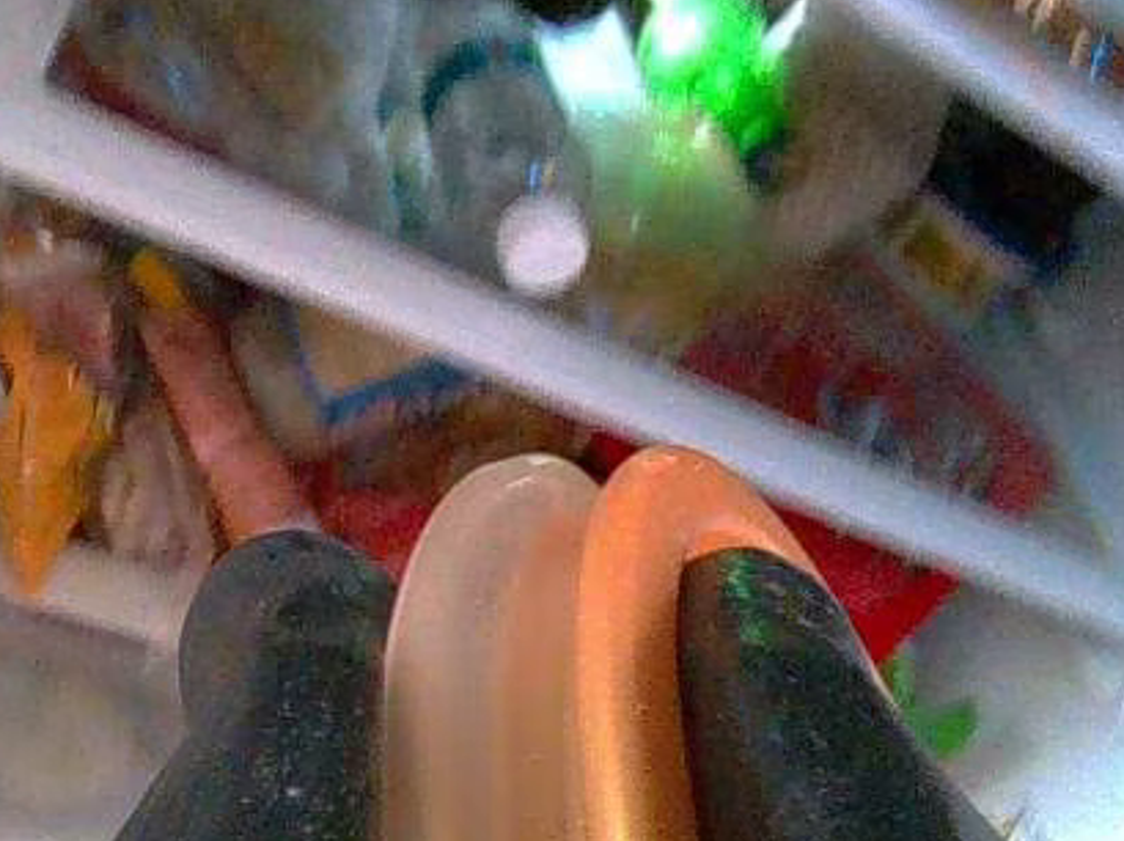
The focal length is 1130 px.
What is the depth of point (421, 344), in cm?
36.9
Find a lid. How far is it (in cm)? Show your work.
Pixel: (545, 240)
Endpoints: (541, 196), (541, 295)
Apparent span = 295 − 196 = 99 px
True span ≈ 3.2 cm
Depth = focal length × true span / apparent span = 1130 × 3.2 / 99 = 36.5 cm
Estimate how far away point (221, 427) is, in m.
0.497
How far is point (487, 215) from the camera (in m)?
0.395
